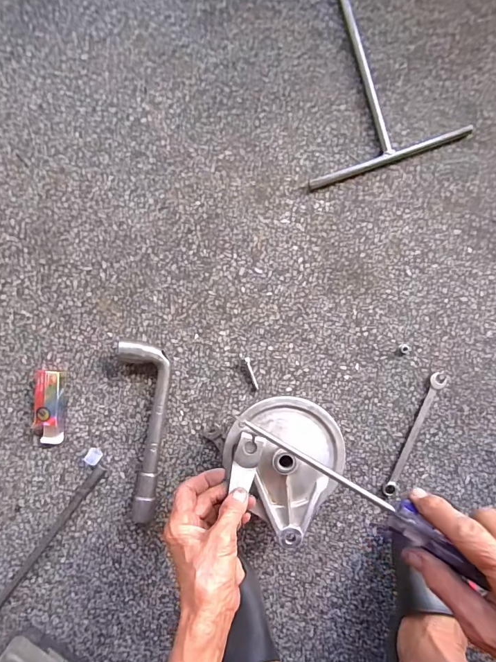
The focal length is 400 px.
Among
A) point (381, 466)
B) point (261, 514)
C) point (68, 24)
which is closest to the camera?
point (261, 514)

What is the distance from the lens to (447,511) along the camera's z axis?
0.240 meters

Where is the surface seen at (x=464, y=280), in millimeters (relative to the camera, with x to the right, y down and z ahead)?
(254, -54, 481)

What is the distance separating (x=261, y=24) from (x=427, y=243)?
0.305 m

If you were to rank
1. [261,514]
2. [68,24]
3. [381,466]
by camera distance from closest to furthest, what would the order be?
[261,514] < [381,466] < [68,24]

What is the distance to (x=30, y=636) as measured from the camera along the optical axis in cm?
42.6

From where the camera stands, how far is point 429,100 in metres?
0.500

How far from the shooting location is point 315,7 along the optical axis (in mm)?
513

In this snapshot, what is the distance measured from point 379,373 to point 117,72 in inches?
17.75

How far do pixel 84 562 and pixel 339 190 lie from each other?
0.544 metres

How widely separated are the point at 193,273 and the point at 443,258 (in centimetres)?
29.1

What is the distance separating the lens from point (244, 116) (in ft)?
1.650

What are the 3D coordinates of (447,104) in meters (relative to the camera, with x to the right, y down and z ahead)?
(0.225, -0.246, 0.500)

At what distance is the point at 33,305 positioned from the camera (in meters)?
0.486

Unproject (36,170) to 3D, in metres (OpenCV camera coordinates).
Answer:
(-0.240, -0.174, 0.500)

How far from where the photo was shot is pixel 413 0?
0.512m

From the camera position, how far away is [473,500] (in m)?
0.460

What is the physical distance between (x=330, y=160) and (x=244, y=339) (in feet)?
0.735

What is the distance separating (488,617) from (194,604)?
21.2 centimetres

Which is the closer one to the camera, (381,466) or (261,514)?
(261,514)

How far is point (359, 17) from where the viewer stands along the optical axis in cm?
50.9

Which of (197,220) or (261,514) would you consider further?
(197,220)
